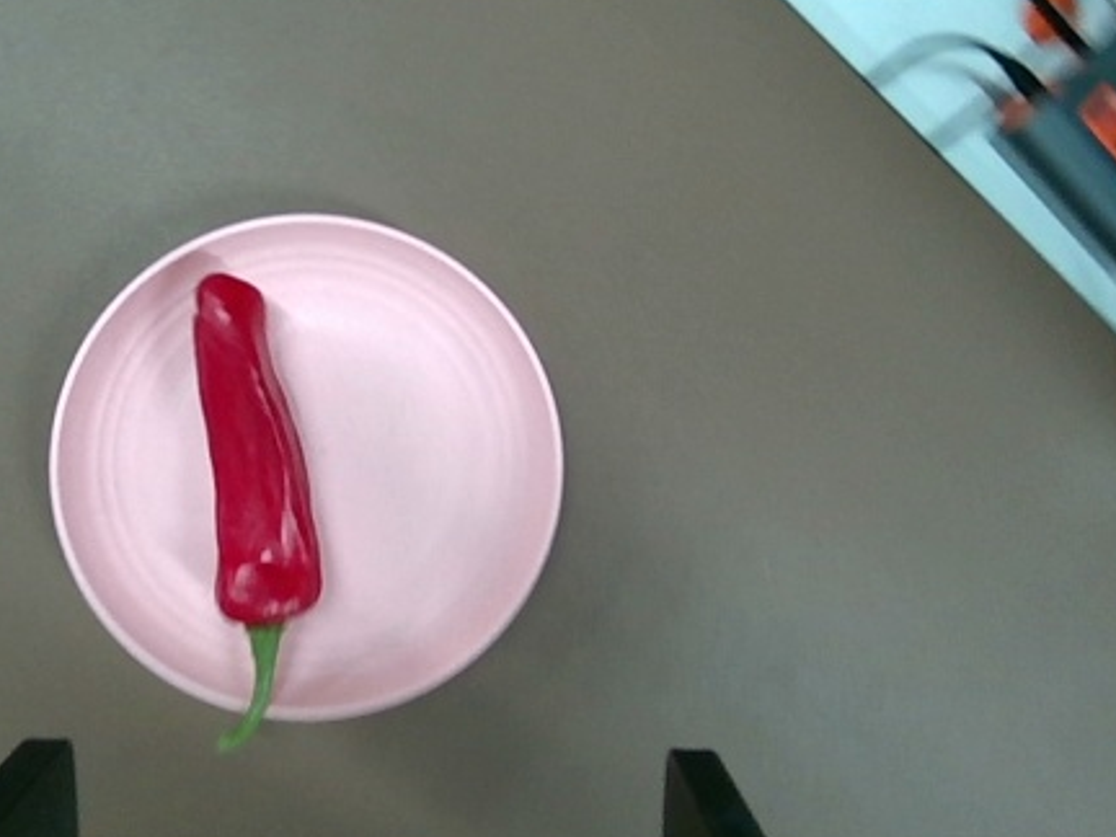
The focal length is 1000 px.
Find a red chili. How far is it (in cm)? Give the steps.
Pixel: (254, 458)
Opposite edges: (215, 512), (310, 505)
Size in the image = √((310 − 215)² + (512 − 505)²) = 95 px
True size ≈ 3.6 cm
Distance = focal length × true size / size in the image = 1000 × 3.6 / 95 = 37.9 cm
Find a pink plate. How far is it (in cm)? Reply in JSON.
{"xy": [427, 440], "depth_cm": 41.5}
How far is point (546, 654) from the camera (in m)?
0.439
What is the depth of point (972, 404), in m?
0.450
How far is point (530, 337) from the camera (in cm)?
42.2
